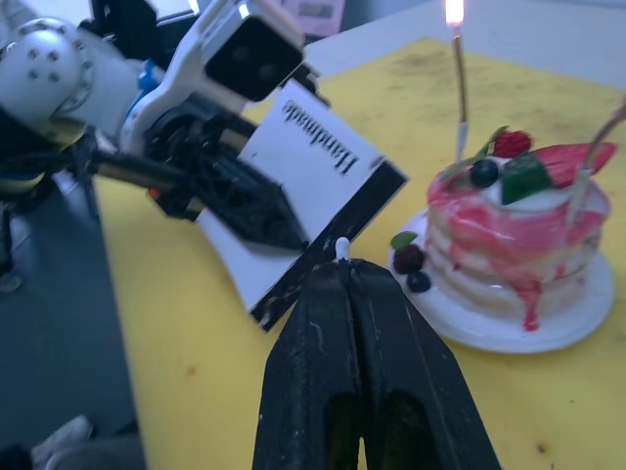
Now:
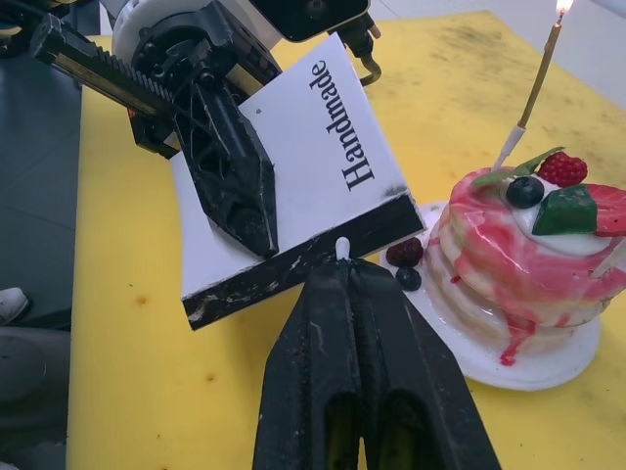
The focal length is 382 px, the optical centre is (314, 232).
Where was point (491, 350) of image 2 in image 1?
[513, 321]
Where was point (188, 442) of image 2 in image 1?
out of view
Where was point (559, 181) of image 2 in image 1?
[510, 154]
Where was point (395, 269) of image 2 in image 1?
[405, 277]
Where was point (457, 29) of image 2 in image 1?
[404, 60]
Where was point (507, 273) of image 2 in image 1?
[493, 245]
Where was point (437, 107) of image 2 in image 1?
[405, 129]
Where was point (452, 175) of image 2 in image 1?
hidden
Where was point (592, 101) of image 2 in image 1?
[543, 79]
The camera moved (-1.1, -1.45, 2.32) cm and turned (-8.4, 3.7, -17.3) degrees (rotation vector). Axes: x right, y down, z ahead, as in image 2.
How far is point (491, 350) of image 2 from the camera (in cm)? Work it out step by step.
In image 1: (513, 321)
Lens distortion: small
Without the rotation = (513, 321) rotated by (8.4, -3.7, 17.3) degrees = (452, 310)
Shift in y = 310 - 350 = -40 px
Pixels from centre = 310 - 232 = 78 px
Depth = (focal length · move down - pixels from centre · move ahead) / shift = (382 · (-1.45) - 78 · 2.32) / (-40) = (-553.9 - 180.96) / (-40) = -734.86 / (-40) = 18.4 cm
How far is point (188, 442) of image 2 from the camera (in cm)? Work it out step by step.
In image 1: out of view, so can't triangulate
Depth ≈ 16.1 cm
